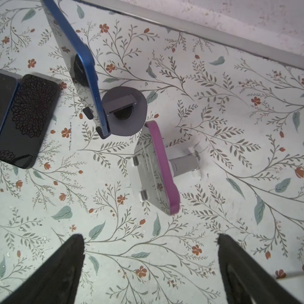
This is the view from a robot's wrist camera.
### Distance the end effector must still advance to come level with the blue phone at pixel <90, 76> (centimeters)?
About 8.4 cm.

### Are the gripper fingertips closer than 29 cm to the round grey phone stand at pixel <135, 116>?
Yes.

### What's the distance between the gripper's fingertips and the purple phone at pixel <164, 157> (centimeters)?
About 5.3 cm.

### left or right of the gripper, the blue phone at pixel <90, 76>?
Left.

